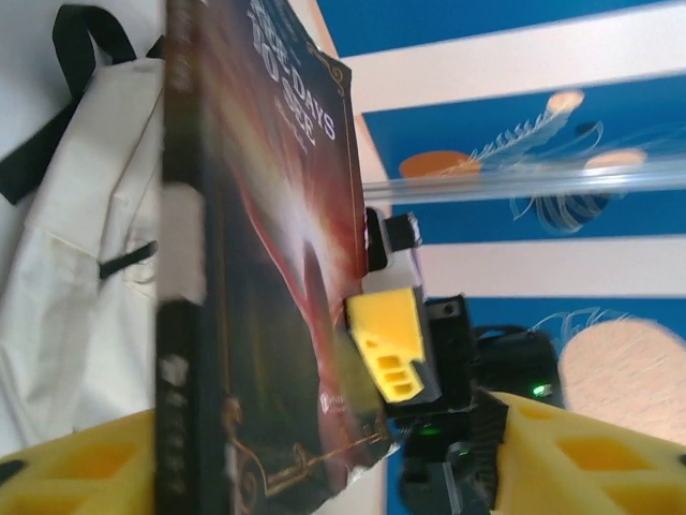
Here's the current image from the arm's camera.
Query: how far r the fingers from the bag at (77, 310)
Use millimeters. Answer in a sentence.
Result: The separation between the fingertips and the bag at (77, 310) measures 271 millimeters.
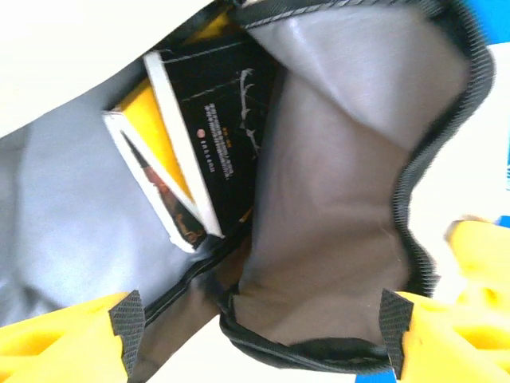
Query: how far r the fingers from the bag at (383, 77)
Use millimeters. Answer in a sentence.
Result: The separation between the fingertips and the bag at (383, 77) measures 128 millimeters.
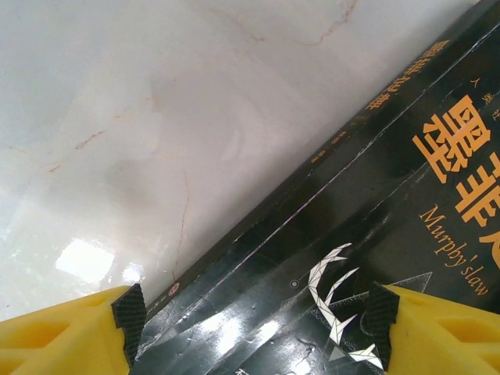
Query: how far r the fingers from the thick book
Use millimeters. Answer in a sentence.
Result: The separation between the fingertips and the thick book measures 66 millimeters.
